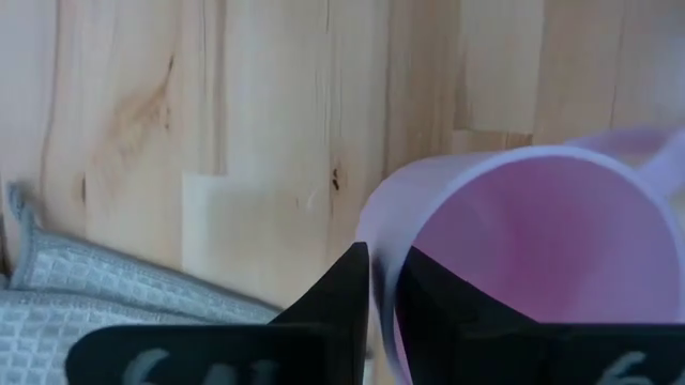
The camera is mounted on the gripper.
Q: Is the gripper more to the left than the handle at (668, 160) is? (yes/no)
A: yes
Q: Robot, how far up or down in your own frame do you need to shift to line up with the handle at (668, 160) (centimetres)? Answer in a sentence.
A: For the arm to point straight at the handle at (668, 160), its up/down shift in the gripper's own frame is 1.0 cm up.
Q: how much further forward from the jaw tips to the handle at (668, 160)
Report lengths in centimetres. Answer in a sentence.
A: In the gripper's forward direction, the gap from the tips to the handle at (668, 160) measures 8.5 cm.
